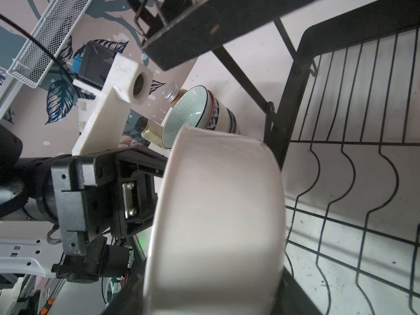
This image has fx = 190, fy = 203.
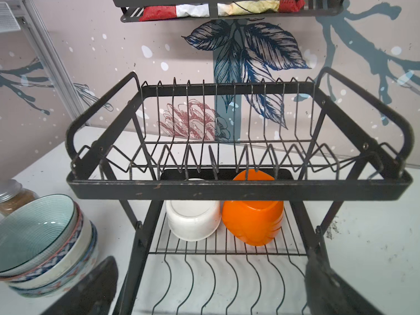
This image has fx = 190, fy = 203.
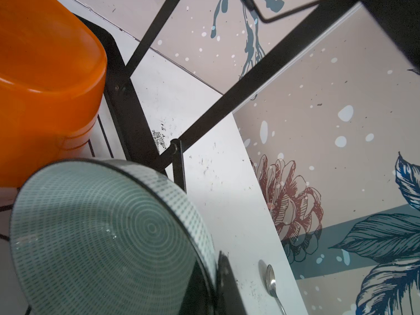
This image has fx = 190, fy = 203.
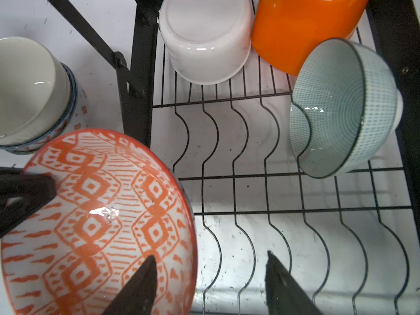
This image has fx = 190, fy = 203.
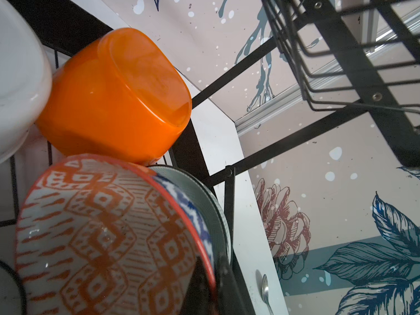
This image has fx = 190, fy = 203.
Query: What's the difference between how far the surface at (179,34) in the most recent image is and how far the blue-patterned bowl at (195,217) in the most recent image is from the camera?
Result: 34.6 centimeters
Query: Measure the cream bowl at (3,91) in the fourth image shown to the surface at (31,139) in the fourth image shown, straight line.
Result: 7.8 centimeters
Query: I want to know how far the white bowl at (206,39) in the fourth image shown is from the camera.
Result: 19.3 centimeters
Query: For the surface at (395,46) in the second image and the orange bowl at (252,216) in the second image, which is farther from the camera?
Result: The surface at (395,46) in the second image
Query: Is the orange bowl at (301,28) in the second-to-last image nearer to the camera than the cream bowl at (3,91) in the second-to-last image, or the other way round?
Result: The orange bowl
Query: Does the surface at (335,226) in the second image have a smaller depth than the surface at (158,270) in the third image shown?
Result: No
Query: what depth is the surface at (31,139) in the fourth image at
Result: 20.4 centimeters
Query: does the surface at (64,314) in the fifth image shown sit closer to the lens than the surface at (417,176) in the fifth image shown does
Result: Yes
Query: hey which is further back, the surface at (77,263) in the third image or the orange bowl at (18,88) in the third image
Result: The surface at (77,263) in the third image
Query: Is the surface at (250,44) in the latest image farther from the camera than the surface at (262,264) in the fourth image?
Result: Yes
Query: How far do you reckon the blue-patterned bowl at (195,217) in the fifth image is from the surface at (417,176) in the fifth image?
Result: 55.6 centimeters
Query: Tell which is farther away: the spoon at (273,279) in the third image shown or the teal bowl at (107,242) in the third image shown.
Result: The spoon
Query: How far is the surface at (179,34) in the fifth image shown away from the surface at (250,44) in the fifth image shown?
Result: 17.9 centimeters
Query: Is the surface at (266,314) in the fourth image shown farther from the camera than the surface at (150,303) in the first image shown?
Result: Yes
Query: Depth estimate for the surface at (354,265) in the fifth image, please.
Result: 42.7 centimeters
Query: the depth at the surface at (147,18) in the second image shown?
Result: 34.9 centimeters
